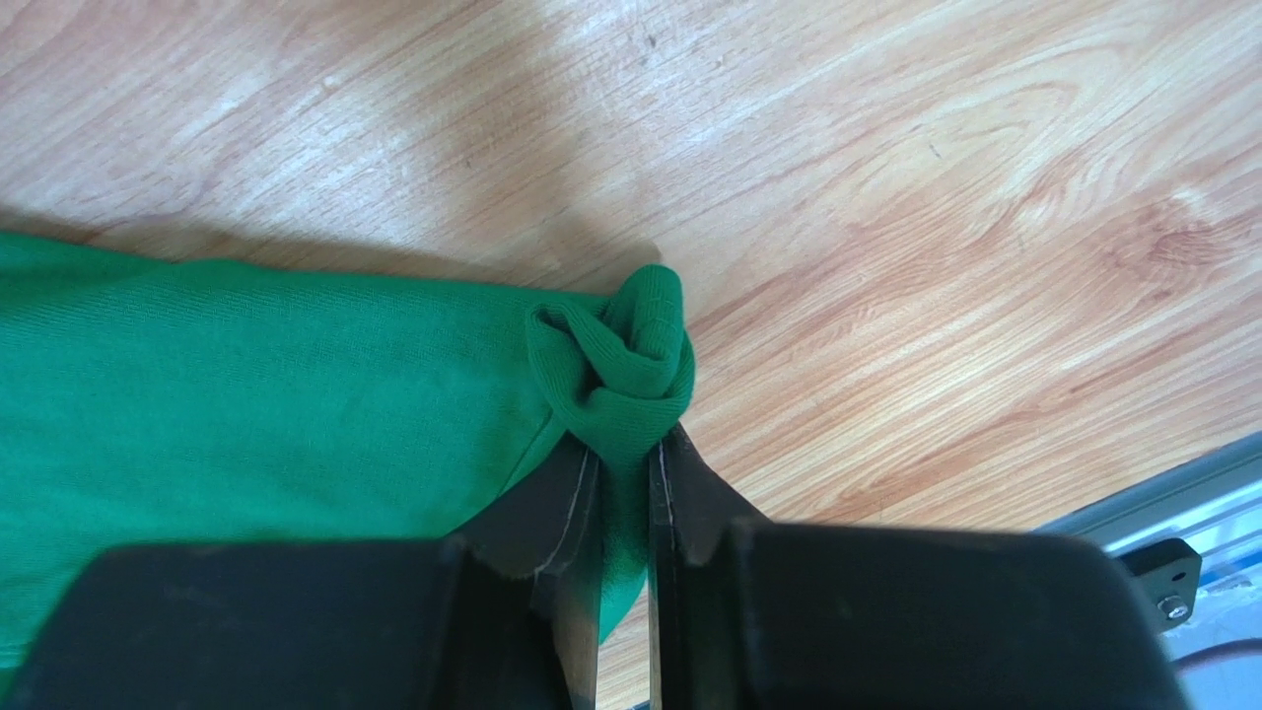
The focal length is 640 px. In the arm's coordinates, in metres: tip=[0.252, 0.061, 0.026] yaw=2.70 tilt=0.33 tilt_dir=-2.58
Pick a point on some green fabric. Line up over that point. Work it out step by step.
Green fabric: pixel (247, 402)
Where the gripper would land: (610, 386)
Offset right in the picture ≈ -0.082 m
Offset up in the picture ≈ 0.011 m, after correcting for the viewing angle (in raw pixels, the point is below the landing spot)
Picture right, in the arm's axes = (cos(yaw), sin(yaw)) = (cos(2.70), sin(2.70)) = (-0.904, 0.427)
Picture up, in the arm's axes = (-sin(yaw), cos(yaw)) = (-0.427, -0.904)
Move = offset right * picture right + offset up * picture up = -0.082 * (-0.904, 0.427) + 0.011 * (-0.427, -0.904) = (0.069, -0.045) m
Goal = tip + move = (0.252, 0.061) + (0.069, -0.045) = (0.321, 0.016) m
Distance to move = sqrt(0.069^2 + (-0.045)^2) = 0.082 m
Lined up before the move (within 0.02 m)? 0.082 >= 0.02, so no
